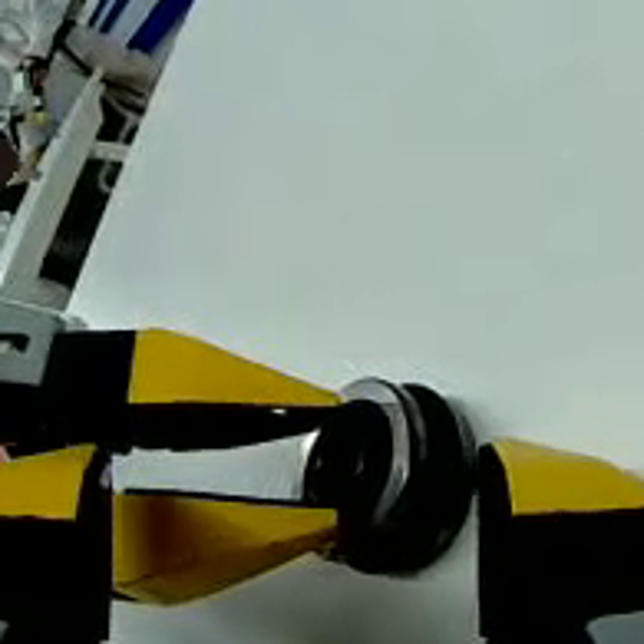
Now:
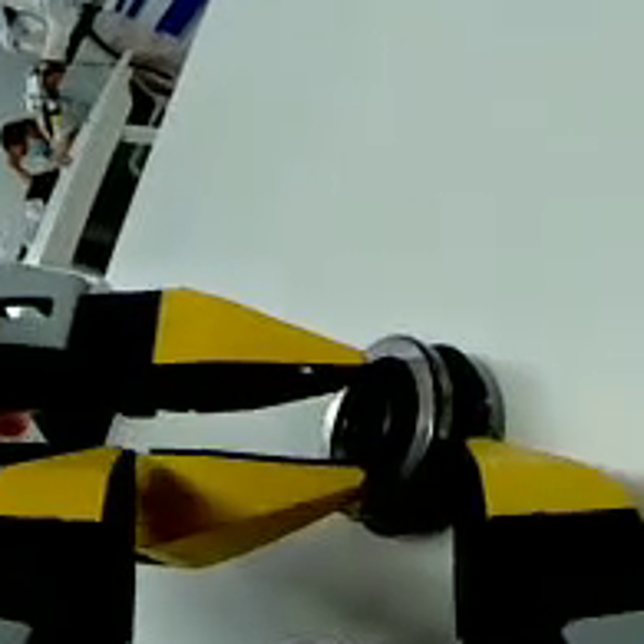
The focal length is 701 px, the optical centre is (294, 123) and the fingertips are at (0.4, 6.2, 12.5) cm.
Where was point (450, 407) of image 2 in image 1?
[425, 448]
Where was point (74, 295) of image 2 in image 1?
[49, 332]
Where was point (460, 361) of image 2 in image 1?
[435, 402]
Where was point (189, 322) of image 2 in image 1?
[164, 361]
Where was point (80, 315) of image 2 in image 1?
[56, 352]
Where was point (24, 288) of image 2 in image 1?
[0, 325]
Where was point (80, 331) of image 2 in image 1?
[55, 368]
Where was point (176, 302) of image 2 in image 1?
[151, 342]
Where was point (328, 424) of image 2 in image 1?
[300, 465]
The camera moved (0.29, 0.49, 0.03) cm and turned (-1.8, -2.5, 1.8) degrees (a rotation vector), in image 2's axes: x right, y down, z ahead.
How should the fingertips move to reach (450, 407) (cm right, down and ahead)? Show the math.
Match in image 1: (425, 448)
Lens distortion: too large to triangulate
Depth by eye ≈ 12.6 cm
Right of the camera ≈ 3.0 cm
Down from the camera ≈ 5.5 cm
Offset = (right, down, depth) - fingertips = (3.0, 5.5, 12.6) - (0.4, 6.2, 12.5) = (2.6, -0.7, 0.1) cm
Would closing now pinch that exact spot? maybe
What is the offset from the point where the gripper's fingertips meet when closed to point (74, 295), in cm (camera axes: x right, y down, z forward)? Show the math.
Match in image 1: (49, 332)
Lens distortion: too large to triangulate
Depth by eye ≈ 16.4 cm
Right of the camera ≈ -5.5 cm
Down from the camera ≈ 4.3 cm
Offset = (right, down, depth) - fingertips = (-5.5, 4.3, 16.4) - (0.4, 6.2, 12.5) = (-5.9, -1.9, 3.9) cm
Would closing now pinch that exact spot? no
